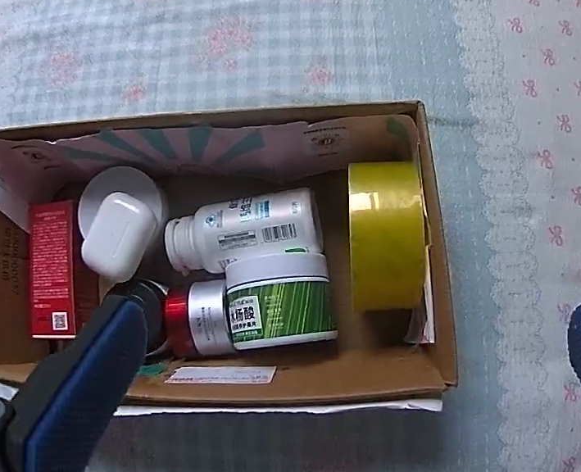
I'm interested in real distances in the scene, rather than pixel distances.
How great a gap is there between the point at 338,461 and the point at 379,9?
35.9 centimetres

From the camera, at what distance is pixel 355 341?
34.1 centimetres

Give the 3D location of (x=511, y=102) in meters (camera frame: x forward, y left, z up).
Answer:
(0.357, -0.173, 0.102)

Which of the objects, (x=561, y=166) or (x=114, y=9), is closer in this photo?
(x=561, y=166)

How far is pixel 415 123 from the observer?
279 mm

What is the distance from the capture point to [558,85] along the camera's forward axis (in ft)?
1.16

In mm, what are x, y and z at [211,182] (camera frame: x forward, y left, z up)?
(380, 61, 40)

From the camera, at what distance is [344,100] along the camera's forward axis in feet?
1.24

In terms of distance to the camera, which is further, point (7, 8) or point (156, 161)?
point (7, 8)

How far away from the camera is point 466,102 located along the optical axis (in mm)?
363

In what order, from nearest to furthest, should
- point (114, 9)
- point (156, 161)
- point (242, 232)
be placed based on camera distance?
point (242, 232), point (156, 161), point (114, 9)

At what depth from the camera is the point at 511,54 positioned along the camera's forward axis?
1.187ft

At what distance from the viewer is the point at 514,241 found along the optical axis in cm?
34.4

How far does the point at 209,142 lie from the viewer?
1.039ft

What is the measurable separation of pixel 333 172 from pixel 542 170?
0.16 meters

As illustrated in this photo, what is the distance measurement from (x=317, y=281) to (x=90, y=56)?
0.30m

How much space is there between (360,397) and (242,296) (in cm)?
9.7

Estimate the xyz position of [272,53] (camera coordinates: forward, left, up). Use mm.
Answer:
(393, 17, 148)

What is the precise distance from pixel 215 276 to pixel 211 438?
0.12 m

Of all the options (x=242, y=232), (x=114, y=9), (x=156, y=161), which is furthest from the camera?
(x=114, y=9)

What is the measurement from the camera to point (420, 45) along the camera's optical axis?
0.38 metres

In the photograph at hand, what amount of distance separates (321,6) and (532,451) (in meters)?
0.39

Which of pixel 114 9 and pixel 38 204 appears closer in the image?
pixel 38 204
